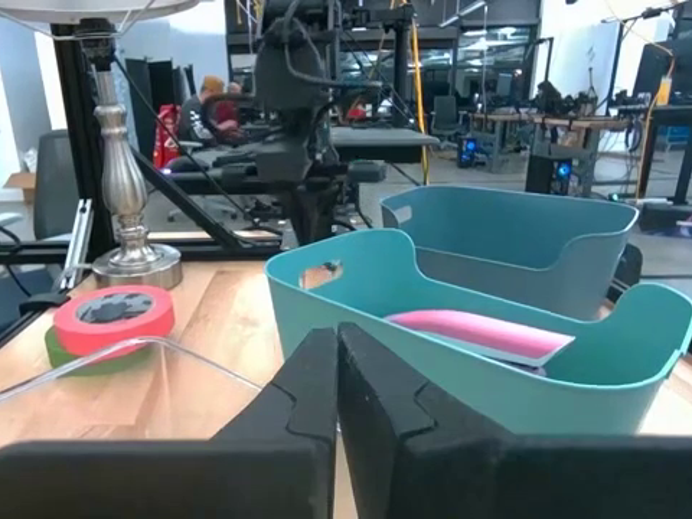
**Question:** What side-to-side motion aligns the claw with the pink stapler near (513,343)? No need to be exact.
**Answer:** Approximately 0.15 meters to the right.

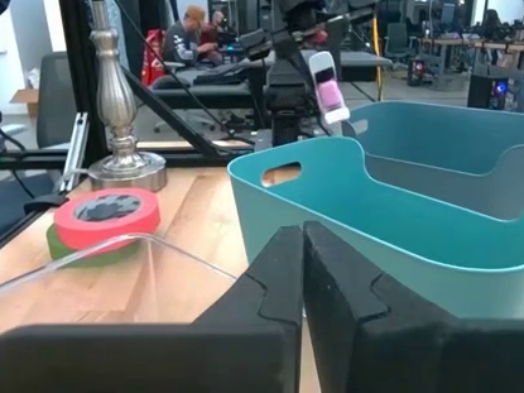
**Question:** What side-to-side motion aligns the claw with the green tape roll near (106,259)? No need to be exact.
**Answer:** Approximately 0.19 meters to the left.

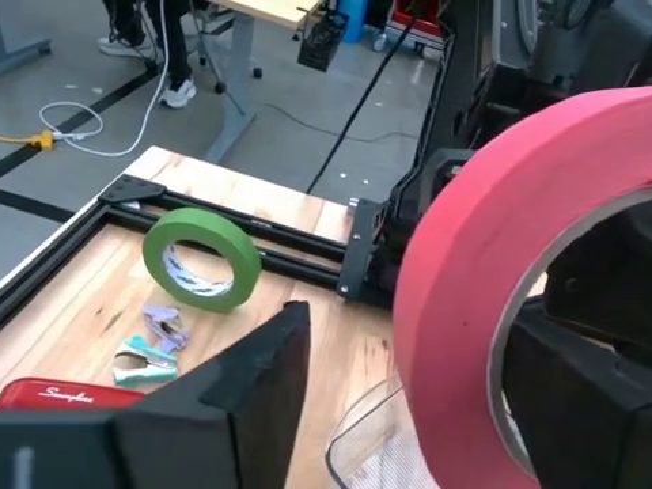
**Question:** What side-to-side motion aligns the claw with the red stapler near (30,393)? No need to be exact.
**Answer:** Approximately 0.26 meters to the left.

